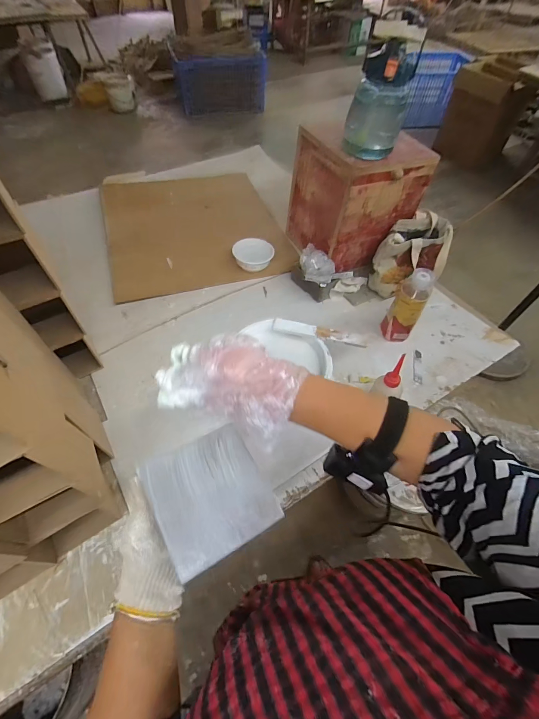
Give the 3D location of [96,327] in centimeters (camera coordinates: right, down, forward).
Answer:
(-41.9, -7.8, 79.2)

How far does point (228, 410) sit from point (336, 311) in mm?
630

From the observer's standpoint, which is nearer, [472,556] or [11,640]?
[472,556]

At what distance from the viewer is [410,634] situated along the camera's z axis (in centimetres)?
21.6

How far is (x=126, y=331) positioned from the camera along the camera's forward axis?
2.626 ft

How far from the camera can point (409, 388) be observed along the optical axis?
2.484ft

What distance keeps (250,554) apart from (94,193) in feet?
4.512

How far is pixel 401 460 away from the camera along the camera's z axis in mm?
319

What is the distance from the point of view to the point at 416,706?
17.7 cm

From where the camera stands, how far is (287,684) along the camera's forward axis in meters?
0.214

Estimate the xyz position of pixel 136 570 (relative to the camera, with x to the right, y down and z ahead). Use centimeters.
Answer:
(-12.3, 19.6, 30.3)

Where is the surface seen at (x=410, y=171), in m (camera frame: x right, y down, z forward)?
(0.323, -0.431, 0.747)

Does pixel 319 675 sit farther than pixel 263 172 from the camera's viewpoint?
No

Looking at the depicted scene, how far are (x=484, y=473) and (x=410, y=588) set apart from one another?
0.365 ft

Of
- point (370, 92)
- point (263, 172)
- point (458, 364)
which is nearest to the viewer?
point (370, 92)

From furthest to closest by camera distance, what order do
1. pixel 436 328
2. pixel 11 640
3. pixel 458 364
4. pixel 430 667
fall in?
pixel 436 328, pixel 458 364, pixel 11 640, pixel 430 667

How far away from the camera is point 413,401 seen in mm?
736

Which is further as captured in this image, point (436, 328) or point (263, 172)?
point (263, 172)

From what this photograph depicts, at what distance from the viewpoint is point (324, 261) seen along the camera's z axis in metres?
0.867

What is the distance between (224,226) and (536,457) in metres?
1.449

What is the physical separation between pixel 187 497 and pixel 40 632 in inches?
16.25

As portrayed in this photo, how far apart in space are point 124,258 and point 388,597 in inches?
38.23

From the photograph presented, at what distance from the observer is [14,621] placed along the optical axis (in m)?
0.487
